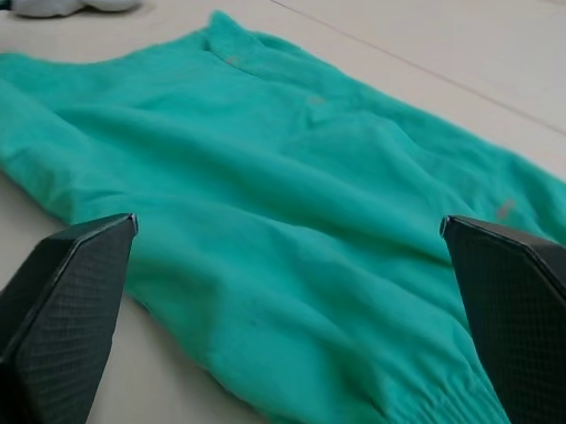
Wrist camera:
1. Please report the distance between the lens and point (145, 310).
I'd estimate 16.3 cm.
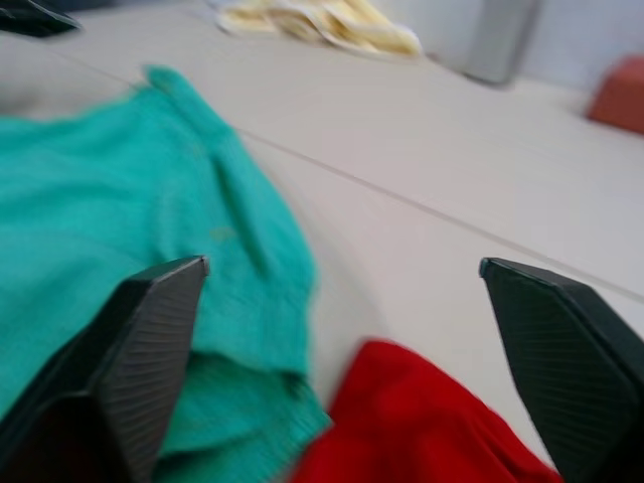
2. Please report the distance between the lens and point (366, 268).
I'd estimate 23.7 cm.
